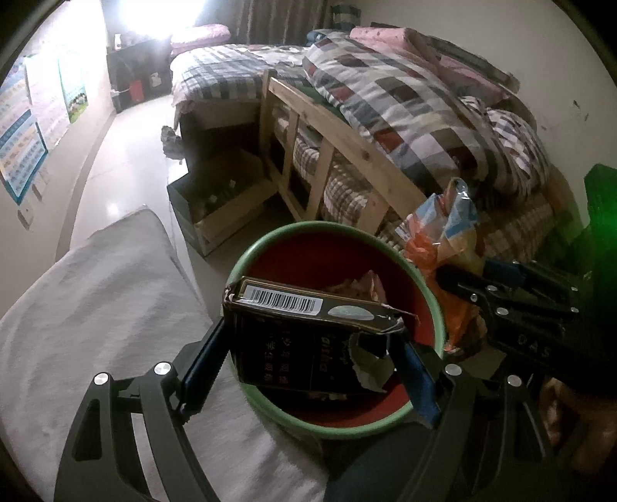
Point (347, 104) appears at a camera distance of 487 mm.
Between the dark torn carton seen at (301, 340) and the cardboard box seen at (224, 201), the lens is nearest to the dark torn carton.
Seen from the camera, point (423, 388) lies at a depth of 68 mm.
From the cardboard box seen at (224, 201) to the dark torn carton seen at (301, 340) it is 737 mm.
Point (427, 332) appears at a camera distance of 251 mm.
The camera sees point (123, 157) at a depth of 1053 mm.
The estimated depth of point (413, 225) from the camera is 157 mm.
